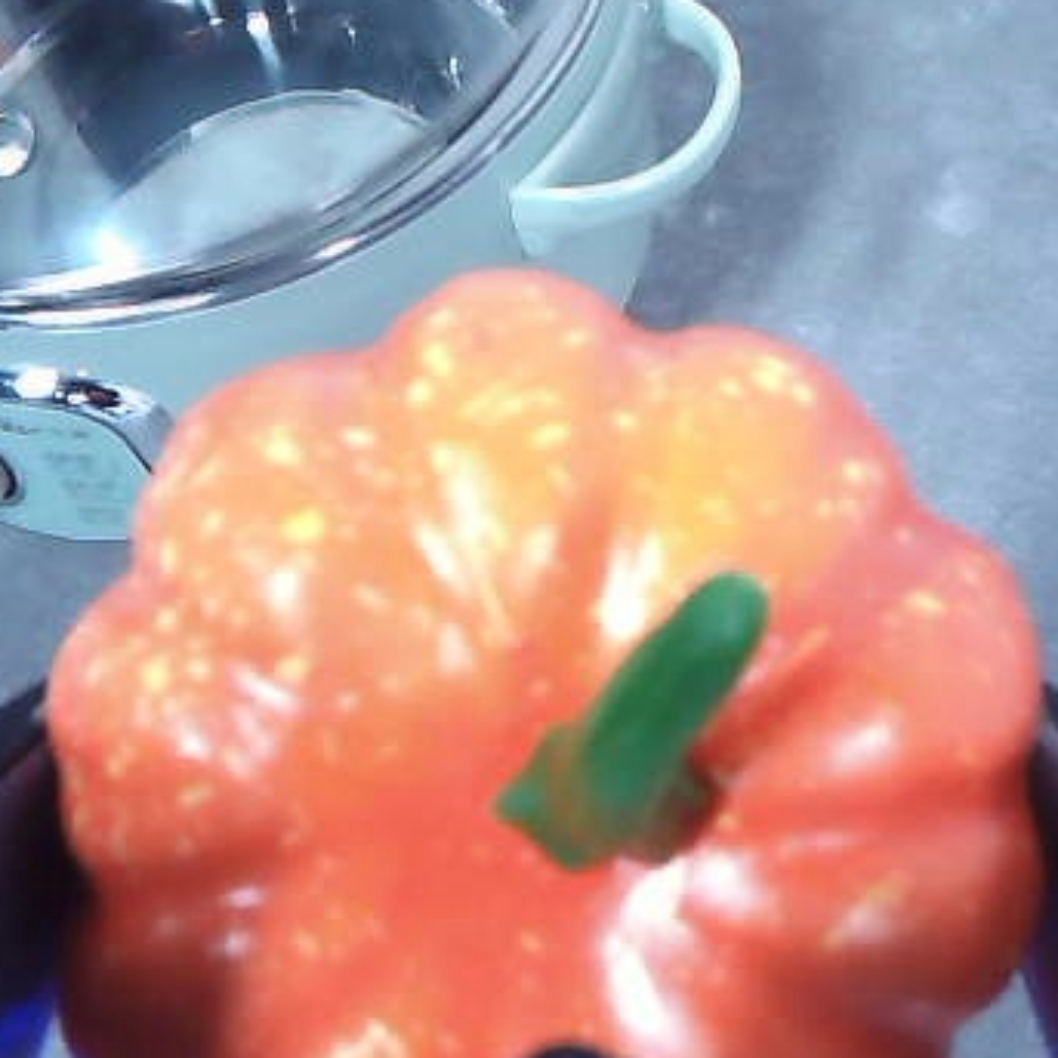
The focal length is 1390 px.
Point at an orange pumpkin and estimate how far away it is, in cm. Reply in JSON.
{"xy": [553, 766], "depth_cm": 8.3}
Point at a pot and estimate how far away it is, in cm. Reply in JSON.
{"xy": [309, 276], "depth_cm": 30.0}
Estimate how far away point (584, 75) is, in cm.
32.9
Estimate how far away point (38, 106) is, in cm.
45.8
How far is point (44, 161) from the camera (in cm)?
45.8
